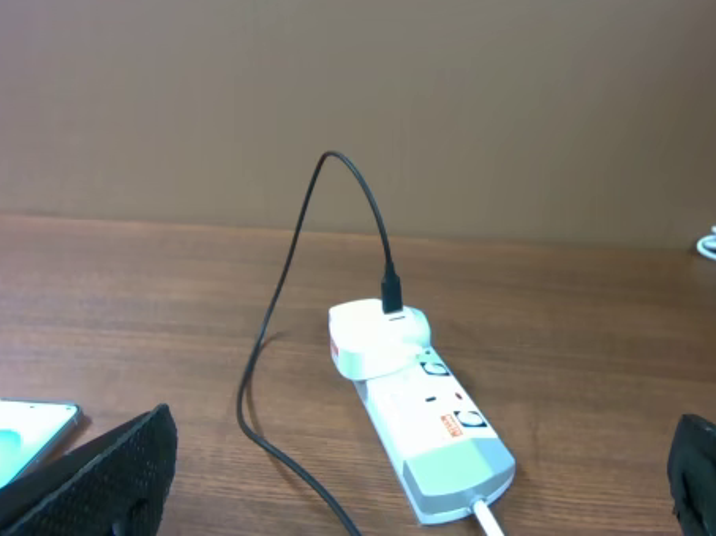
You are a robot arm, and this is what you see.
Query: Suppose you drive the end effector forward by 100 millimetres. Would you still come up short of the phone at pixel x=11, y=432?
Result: yep
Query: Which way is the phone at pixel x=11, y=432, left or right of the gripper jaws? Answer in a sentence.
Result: Relative to my fingers, the phone at pixel x=11, y=432 is on my left.
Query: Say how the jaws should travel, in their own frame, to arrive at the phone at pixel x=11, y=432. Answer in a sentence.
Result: Using the gripper's own axes, the move from the fingertips to the phone at pixel x=11, y=432 is 260 millimetres to the left, 165 millimetres down and 169 millimetres forward.
